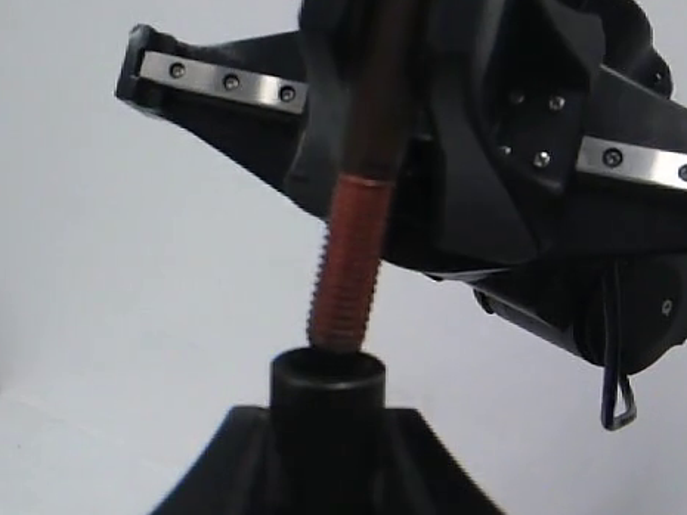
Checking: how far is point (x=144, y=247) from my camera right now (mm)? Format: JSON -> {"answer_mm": 730}
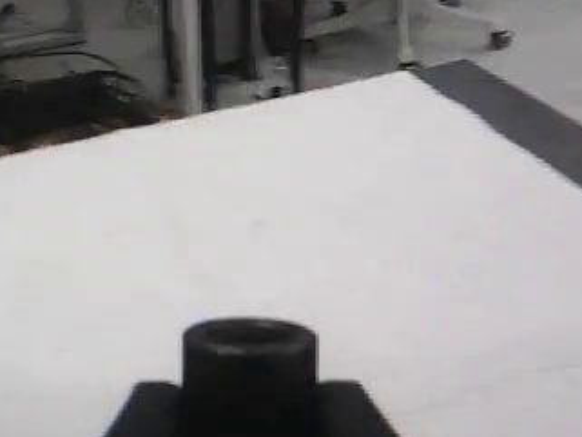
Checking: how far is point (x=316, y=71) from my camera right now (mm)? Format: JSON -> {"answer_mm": 2721}
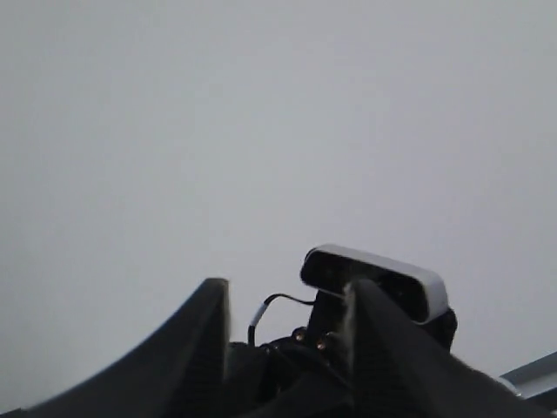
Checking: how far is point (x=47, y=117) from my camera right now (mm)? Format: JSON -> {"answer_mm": 650}
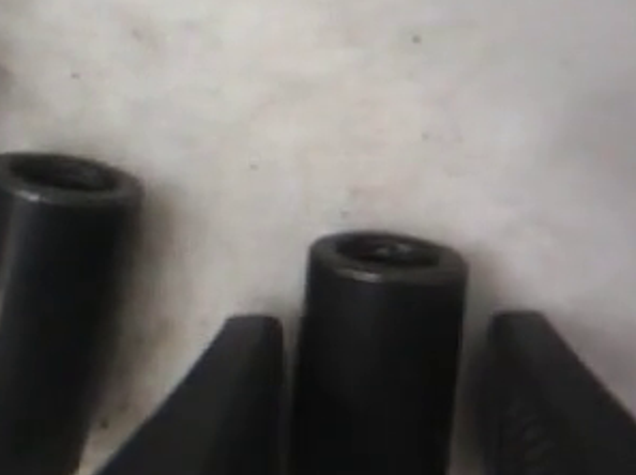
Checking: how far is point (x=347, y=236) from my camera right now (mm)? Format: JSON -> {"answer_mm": 120}
